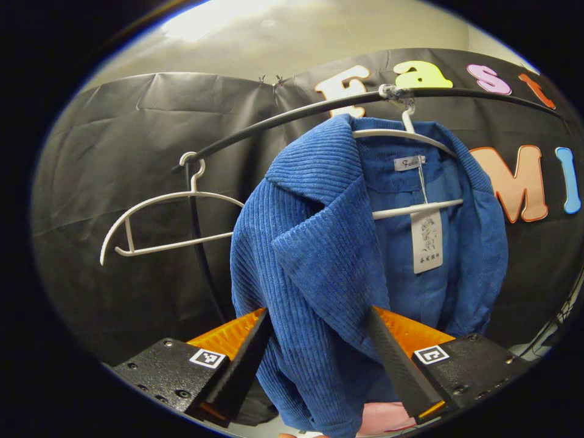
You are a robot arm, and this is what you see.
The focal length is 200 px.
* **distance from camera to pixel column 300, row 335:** 10cm
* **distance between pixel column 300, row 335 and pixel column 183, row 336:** 57cm
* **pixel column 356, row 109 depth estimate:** 62cm
